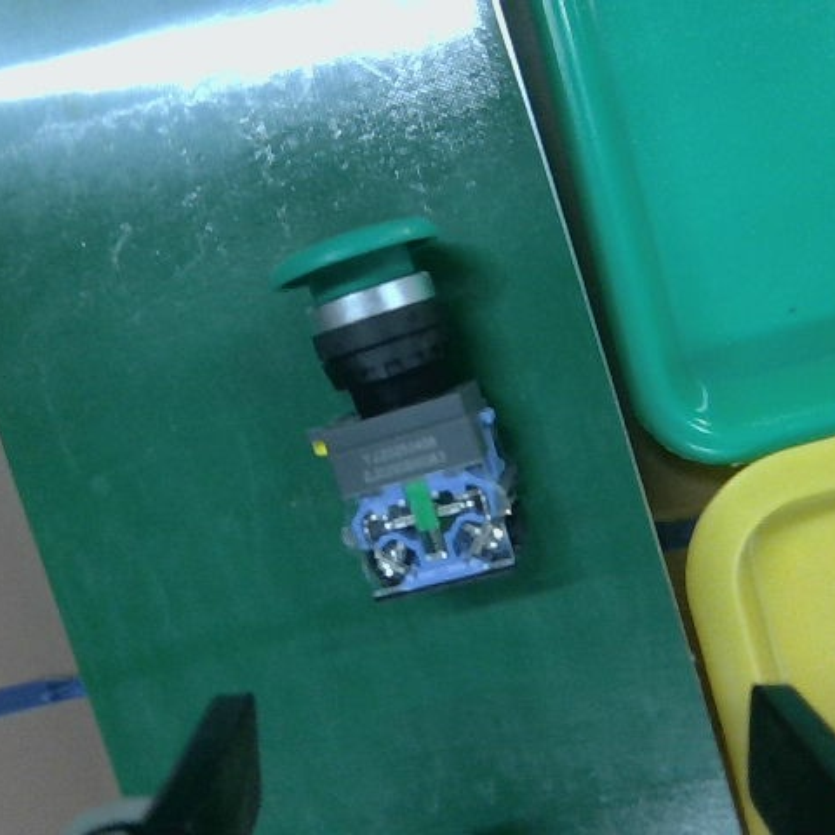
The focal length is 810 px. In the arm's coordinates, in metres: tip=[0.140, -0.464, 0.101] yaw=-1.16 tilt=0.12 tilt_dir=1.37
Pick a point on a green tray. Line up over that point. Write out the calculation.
Green tray: at (780, 160)
Spot straight below the gripper: (502, 651)
Error right in the image ≈ 0.084 m
Error up in the image ≈ 0.128 m
Image right, in the arm's axes = (cos(yaw), sin(yaw)) = (cos(-1.16), sin(-1.16)) = (0.399, -0.917)
Image up, in the arm's axes = (-sin(yaw), cos(yaw)) = (0.917, 0.399)
Move = error right × image right + error up × image up = 0.084 × (0.399, -0.917) + 0.128 × (0.917, 0.399) = (0.151, -0.026) m
New position = tip + move = (0.140, -0.464) + (0.151, -0.026) = (0.291, -0.490) m
Distance to move = √(0.151² + (-0.026)²) = 0.153 m
Already lined up (within 0.02 m)? 0.153 ≥ 0.02, so no
